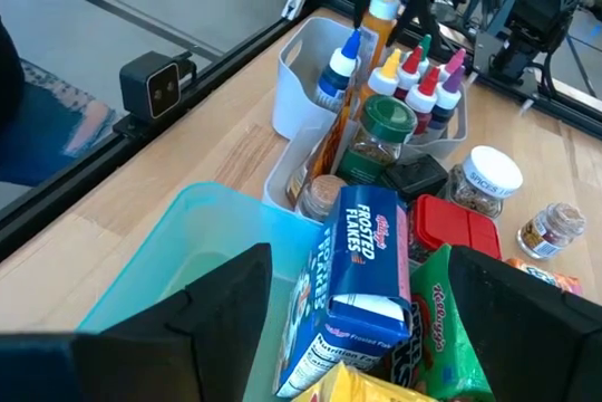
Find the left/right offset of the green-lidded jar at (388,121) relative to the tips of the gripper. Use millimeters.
32 mm to the right
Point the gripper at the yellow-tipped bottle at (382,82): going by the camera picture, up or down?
up
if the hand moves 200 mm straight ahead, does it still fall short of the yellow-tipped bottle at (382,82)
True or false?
true
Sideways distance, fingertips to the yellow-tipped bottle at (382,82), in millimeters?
37 mm to the right
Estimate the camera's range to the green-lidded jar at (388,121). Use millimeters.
roughly 273 mm
